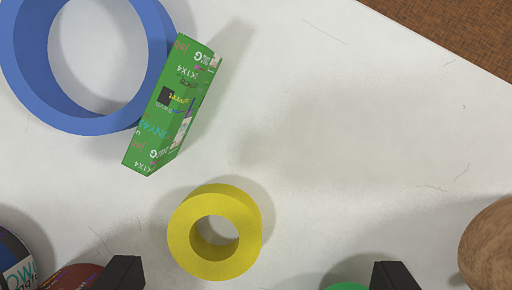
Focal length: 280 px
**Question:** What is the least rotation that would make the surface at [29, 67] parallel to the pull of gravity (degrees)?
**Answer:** 0°.

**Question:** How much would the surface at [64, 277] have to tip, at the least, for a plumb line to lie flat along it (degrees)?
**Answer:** 0°.

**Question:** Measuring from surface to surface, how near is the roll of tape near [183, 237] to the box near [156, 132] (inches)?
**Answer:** 1 inch.

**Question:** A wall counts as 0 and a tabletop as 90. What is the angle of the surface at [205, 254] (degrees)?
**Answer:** 0°.

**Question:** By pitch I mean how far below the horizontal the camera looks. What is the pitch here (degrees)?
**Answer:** 79°.

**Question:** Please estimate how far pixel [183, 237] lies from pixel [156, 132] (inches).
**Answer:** 3 inches.

